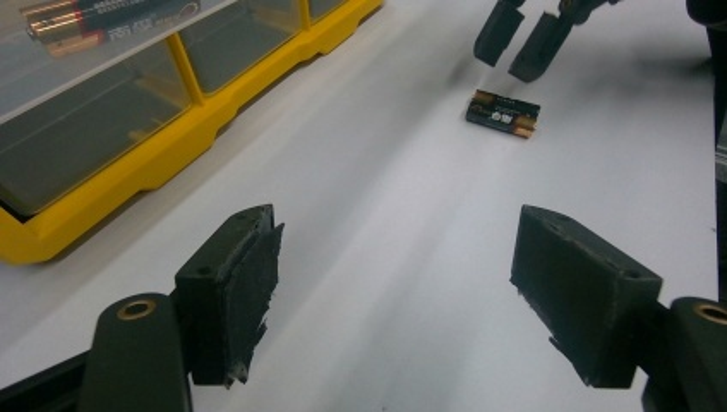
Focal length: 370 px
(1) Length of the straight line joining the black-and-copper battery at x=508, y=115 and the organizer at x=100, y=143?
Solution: Somewhere around 10.3 inches.
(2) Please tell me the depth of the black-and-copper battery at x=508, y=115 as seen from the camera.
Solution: That's 10.6 inches.
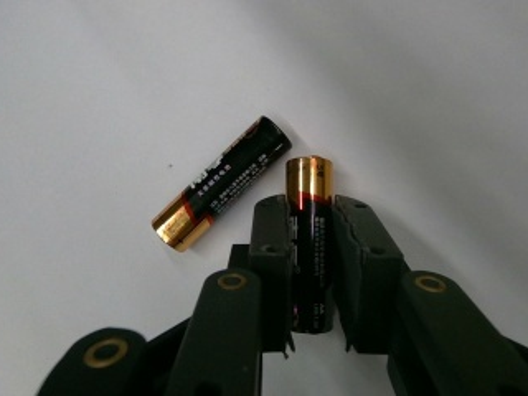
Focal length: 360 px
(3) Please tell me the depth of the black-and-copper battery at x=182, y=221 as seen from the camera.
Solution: That's 4.3 inches.
